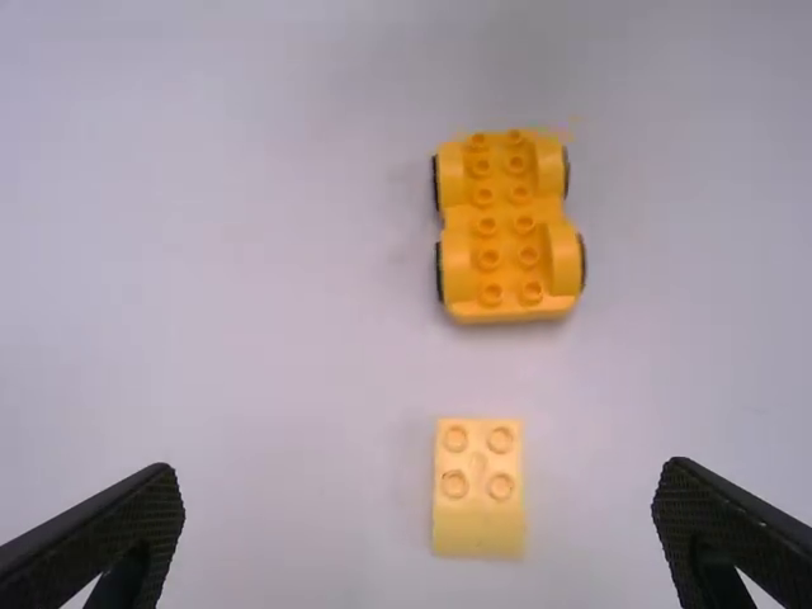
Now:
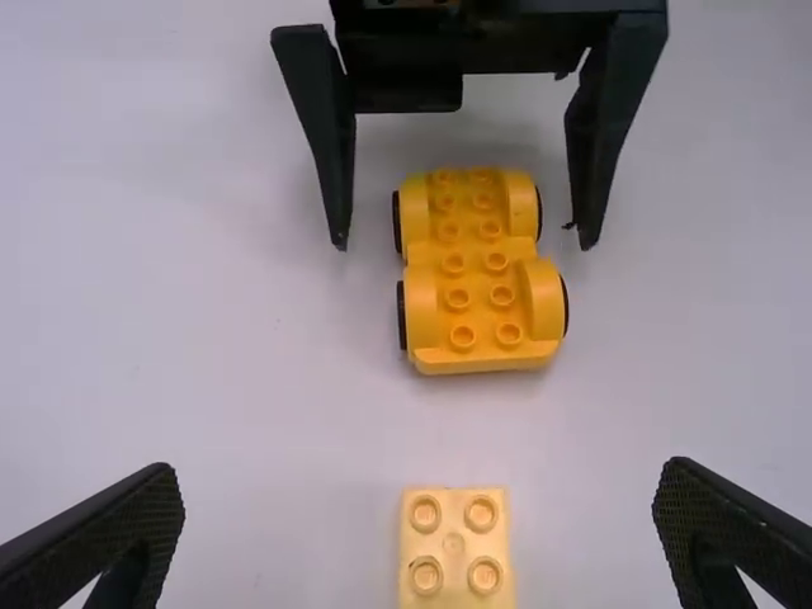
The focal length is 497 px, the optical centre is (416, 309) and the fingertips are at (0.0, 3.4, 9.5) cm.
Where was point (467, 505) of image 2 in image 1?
[489, 433]
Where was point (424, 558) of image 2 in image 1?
[454, 471]
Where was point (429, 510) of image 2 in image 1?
[459, 435]
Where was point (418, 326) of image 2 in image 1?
[453, 284]
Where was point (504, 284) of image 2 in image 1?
[530, 245]
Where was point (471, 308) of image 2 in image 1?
[500, 267]
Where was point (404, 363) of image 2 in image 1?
[440, 312]
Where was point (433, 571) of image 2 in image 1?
[460, 481]
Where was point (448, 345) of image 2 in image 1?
[479, 301]
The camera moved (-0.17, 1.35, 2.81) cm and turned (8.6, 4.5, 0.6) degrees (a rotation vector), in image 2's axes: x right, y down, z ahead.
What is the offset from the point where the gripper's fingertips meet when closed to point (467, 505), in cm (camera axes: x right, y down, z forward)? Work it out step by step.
In image 1: (489, 433)
Lens distortion: small
Without the rotation = (489, 433) rotated by (-8.6, -4.5, -0.6) degrees = (454, 514)
Disparity in x = 454 - 467 = -13 px
Pixels from centre = 454 - 416 = 38 px
Depth = (focal length · move right - pixels from centre · move ahead) / disparity = (497 · (-0.17) - 38 · 2.81) / (-13) = (-84.49 - 106.78) / (-13) = -191.27 / (-13) = 14.7 cm
Right of the camera = (x - centre x) · depth / focal length = (467 - 416) · 14.7 / 497 = 1.5 cm
Down from the camera = (y - centre y) · depth / focal length = (505 - 309) · 14.7 / 497 = 5.8 cm
From the fingertips = (right, down, depth) - fingertips = (1.5, 5.8, 14.7) - (0.0, 3.4, 9.5) = (1.5, 2.4, 5.2) cm
Would the fingertips close on that exact spot? no
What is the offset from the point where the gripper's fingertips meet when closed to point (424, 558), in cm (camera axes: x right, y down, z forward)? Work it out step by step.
In image 1: (454, 471)
Lens distortion: small
Without the rotation = (454, 471) rotated by (-8.6, -4.5, -0.6) degrees = (418, 558)
Disparity in x = 418 - 424 = -6 px, too small to triangulate
Depth ≈ 13.4 cm
Right of the camera = (x - centre x) · depth / focal length = (424 - 416) · 13.4 / 497 = 0.2 cm
Down from the camera = (y - centre y) · depth / focal length = (558 - 309) · 13.4 / 497 = 6.7 cm
From the fingertips = (right, down, depth) - fingertips = (0.2, 6.7, 13.4) - (0.0, 3.4, 9.5) = (0.2, 3.3, 3.9) cm
Would the fingertips close on that exact spot? no
